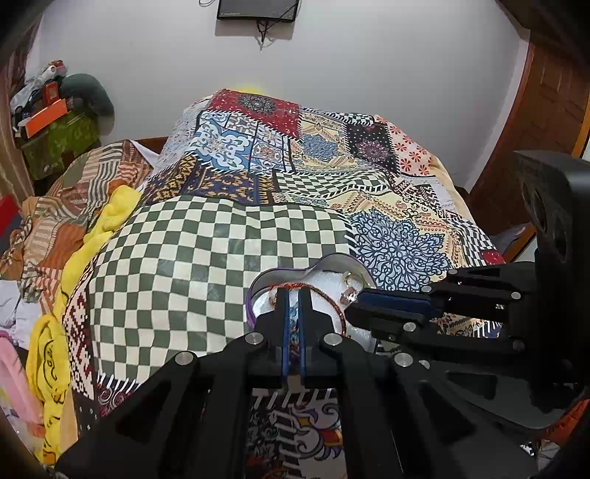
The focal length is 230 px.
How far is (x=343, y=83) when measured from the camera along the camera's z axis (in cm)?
108.8

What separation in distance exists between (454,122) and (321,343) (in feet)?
6.365

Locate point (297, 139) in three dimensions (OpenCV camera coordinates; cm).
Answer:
(0.3, -23.7, 51.4)

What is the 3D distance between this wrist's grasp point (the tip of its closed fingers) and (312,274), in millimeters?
54

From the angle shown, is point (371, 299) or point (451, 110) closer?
point (371, 299)

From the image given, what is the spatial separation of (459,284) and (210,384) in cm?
14.4

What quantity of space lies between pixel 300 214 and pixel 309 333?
0.164m

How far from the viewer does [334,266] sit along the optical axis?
0.610ft

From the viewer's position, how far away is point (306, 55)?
0.942 m

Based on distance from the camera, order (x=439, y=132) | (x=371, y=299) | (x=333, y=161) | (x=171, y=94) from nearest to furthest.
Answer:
(x=371, y=299) → (x=333, y=161) → (x=171, y=94) → (x=439, y=132)

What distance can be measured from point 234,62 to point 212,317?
51.01 inches

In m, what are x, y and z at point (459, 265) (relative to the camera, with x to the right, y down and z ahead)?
(0.183, 0.031, 0.205)

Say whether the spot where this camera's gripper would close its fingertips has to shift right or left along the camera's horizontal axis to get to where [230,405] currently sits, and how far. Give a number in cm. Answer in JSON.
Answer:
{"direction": "left", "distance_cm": 1.8}

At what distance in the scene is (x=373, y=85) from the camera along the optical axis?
109.5 centimetres

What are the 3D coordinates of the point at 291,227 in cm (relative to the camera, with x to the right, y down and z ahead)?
(-0.5, -1.0, 22.3)

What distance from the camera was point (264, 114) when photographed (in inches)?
20.73

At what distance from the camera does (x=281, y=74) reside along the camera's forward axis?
1.022 m

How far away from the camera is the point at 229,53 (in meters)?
0.876

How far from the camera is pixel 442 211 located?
1.236ft

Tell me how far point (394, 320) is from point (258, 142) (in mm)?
415

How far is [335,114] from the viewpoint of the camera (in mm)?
617

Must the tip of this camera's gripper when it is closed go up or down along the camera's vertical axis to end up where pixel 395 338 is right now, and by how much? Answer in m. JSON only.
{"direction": "down", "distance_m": 0.019}

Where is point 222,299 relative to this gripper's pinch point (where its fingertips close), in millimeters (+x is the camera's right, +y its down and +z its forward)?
(-57, 13, 36)

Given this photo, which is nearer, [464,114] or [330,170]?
[330,170]

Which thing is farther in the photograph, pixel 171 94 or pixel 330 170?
pixel 171 94

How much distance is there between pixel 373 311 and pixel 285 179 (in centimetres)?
28.6

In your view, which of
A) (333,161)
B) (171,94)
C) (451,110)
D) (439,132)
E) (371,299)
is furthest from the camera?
(439,132)
